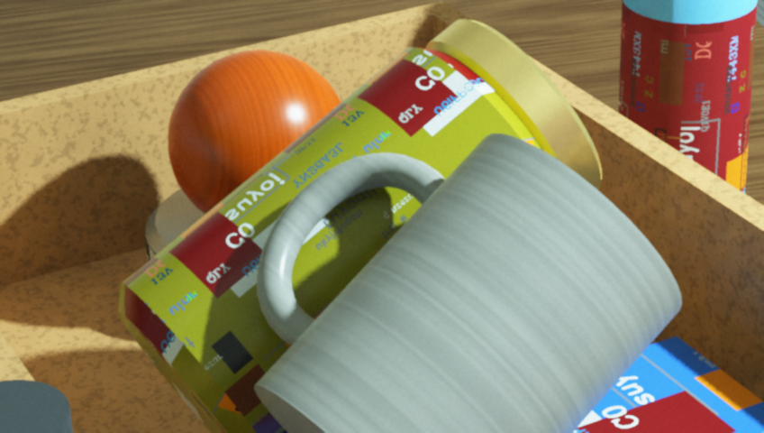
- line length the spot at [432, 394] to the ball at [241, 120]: 22cm.
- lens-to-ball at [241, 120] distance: 70cm.
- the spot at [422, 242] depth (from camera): 52cm.
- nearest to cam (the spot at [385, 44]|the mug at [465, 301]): The mug at [465, 301].
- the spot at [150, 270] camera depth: 59cm.
